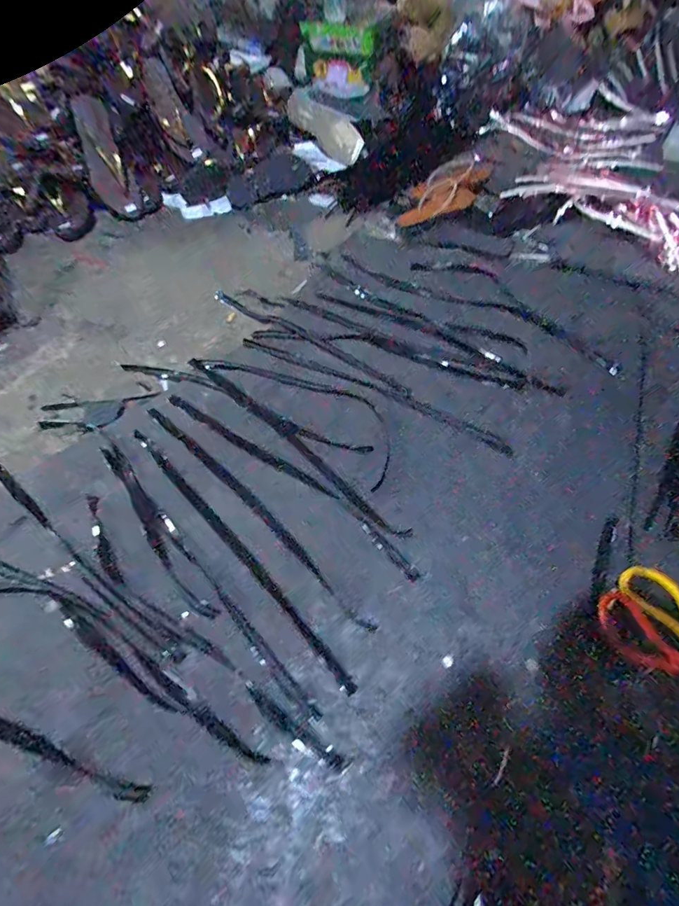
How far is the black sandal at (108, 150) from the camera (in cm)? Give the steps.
Edge pixels: (71, 98), (143, 218)
Actual size ~ 33.4 cm
Size in pixels = sqrt((143 - 71)**2 + (218 - 98)**2) = 140 px
Focal length ~ 420 px
Depth = focal length * actual size / size in pixels = 420 * 33.4 / 140 = 100.2 cm
